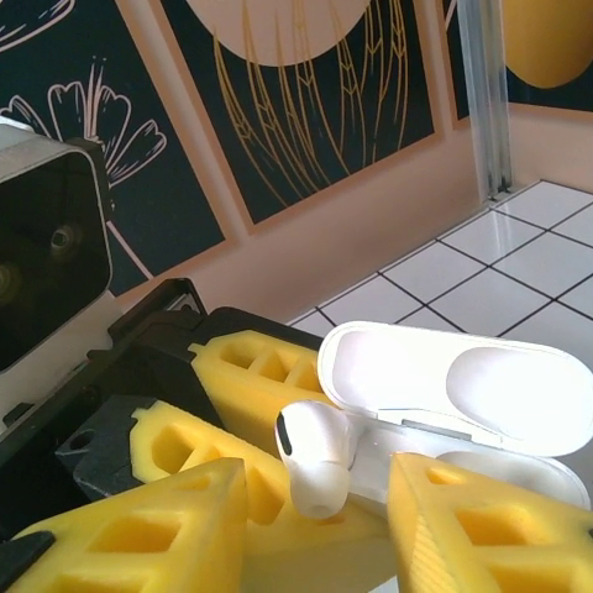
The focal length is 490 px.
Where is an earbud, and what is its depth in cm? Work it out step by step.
Pixel: (315, 461)
Opposite edges: (302, 513), (322, 404)
Apparent span = √((322 - 302)² + (513 - 404)²) = 111 px
Physical span ≈ 2.0 cm
Depth = focal length × physical span / apparent span = 490 × 2.0 / 111 = 8.8 cm
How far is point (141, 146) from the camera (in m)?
0.553
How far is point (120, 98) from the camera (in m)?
0.524
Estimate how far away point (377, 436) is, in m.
0.103
